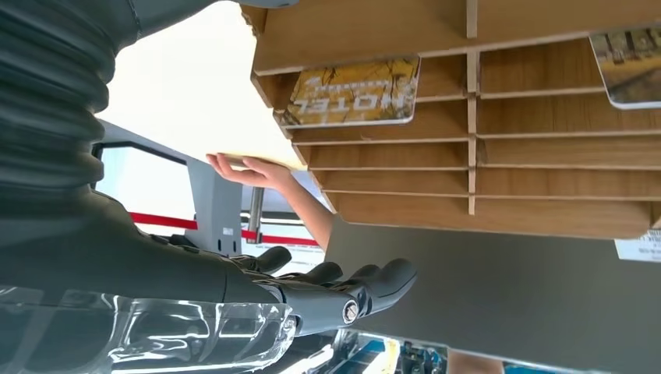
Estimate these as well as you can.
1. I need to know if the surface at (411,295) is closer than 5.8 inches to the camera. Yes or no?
no
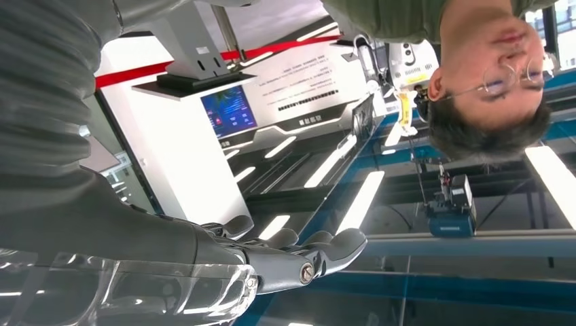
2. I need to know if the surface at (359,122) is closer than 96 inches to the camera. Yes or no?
no
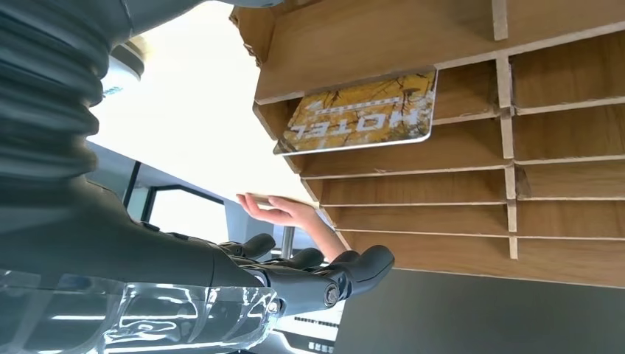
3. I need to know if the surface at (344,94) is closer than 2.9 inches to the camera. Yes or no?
no
